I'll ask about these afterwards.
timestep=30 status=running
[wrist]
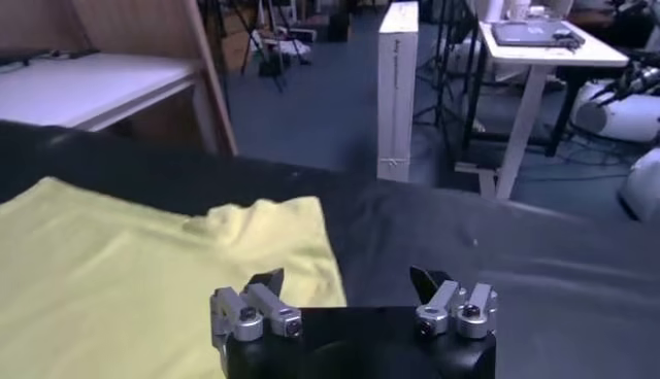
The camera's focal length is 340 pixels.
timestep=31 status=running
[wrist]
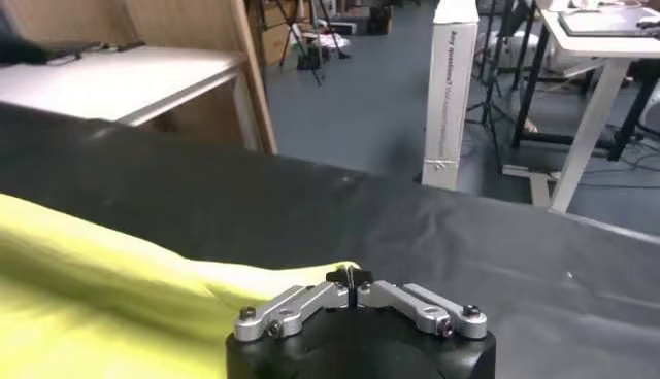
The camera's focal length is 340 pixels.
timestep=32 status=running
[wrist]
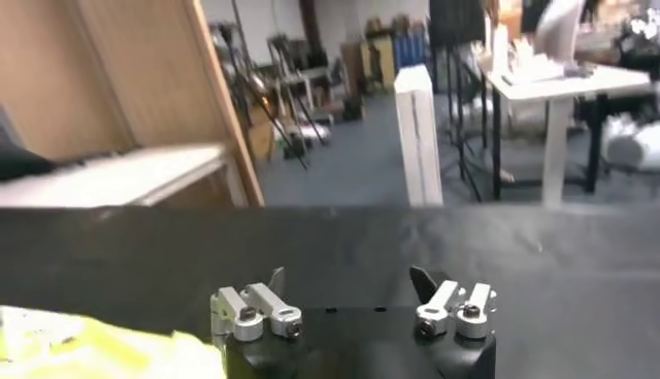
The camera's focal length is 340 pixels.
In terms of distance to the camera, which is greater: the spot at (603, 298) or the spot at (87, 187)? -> the spot at (87, 187)
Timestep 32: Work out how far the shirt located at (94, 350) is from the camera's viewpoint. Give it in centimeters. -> 35.9 cm
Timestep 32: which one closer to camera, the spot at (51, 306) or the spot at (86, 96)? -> the spot at (51, 306)
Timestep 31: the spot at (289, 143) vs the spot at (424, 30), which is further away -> the spot at (424, 30)
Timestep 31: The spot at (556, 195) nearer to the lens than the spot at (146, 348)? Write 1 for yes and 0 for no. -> 0
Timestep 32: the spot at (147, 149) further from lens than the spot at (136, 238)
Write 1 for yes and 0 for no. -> 1
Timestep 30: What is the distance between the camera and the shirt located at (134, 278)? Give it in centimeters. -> 39.0 cm
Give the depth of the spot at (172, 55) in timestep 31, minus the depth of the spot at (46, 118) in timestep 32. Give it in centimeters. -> -61.0 cm
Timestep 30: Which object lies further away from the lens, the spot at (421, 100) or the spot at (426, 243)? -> the spot at (421, 100)
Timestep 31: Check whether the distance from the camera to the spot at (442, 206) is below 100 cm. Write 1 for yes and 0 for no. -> 1
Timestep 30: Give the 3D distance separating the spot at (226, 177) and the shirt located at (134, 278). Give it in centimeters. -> 21.4 cm
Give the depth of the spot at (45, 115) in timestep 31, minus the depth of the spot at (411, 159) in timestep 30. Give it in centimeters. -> -131.0 cm
